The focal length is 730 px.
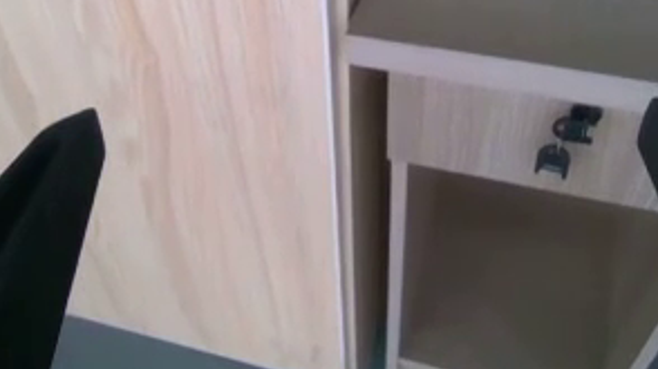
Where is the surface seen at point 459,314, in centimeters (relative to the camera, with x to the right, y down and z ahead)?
(16.4, 16.2, 92.7)

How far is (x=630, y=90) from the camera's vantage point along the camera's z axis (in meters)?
0.46

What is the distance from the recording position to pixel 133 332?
102.0 cm

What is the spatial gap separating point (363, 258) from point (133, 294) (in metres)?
0.30

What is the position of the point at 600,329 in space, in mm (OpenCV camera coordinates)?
(329, 176, 905)

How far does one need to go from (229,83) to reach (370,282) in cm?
32.6

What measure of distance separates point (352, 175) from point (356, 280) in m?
0.17

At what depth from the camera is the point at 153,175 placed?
0.66 meters

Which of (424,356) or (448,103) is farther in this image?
(424,356)

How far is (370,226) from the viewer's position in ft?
2.34

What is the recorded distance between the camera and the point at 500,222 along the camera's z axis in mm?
993

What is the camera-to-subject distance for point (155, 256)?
0.77 metres

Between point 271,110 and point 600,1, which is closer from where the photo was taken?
point 600,1

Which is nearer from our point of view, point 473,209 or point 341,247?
point 341,247

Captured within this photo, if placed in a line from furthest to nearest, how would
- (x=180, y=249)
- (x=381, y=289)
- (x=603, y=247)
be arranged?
(x=603, y=247)
(x=381, y=289)
(x=180, y=249)

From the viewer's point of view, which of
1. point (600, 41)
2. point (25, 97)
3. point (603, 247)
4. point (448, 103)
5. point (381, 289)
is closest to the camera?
point (600, 41)

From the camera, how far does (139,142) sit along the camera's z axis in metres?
0.63

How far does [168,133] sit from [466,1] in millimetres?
265

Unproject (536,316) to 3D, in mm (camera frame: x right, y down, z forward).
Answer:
(256, 163, 920)

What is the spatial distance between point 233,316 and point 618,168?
18.12 inches

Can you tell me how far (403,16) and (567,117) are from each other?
0.13m

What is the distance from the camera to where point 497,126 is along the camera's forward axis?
20.48 inches

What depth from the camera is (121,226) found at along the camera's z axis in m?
0.74
